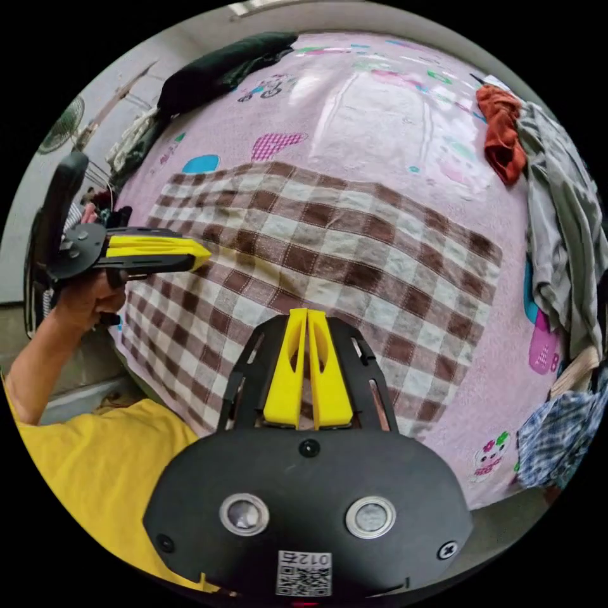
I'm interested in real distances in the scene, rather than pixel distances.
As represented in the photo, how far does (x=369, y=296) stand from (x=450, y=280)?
107 millimetres

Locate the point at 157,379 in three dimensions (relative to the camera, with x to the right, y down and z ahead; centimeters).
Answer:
(-27.0, 12.7, 24.3)

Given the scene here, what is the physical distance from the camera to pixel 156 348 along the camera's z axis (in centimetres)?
23.9

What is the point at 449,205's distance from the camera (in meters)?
0.163

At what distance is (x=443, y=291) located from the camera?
0.166m

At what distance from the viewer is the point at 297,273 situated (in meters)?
0.186

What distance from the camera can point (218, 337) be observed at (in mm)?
209

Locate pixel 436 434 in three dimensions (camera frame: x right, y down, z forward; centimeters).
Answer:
(19.1, 18.1, 17.4)

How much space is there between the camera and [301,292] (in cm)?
18.8

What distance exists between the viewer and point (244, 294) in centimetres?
20.0

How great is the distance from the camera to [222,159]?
246 millimetres

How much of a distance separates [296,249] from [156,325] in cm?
27.2

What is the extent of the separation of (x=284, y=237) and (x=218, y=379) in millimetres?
195

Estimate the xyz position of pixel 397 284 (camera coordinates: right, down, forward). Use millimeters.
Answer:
(97, -26, 169)

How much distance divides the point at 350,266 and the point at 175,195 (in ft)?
1.261

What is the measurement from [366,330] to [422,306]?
0.231 ft

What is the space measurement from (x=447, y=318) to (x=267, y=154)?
0.351 meters

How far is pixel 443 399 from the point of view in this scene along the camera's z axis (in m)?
0.158
